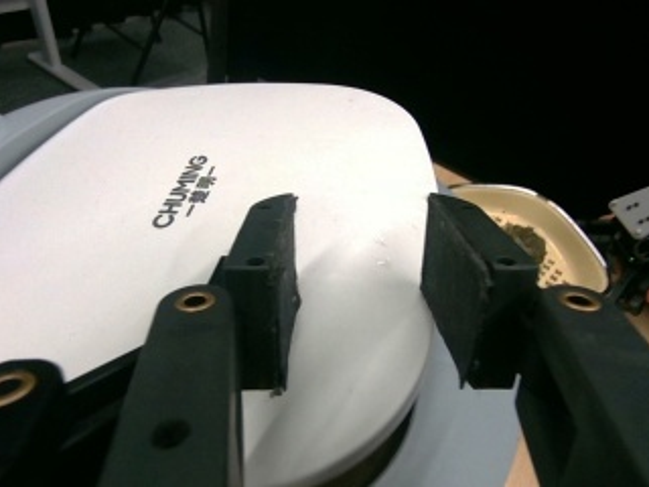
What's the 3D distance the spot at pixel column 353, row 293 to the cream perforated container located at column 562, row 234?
approx. 0.357 metres
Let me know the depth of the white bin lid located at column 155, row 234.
approx. 0.138 metres
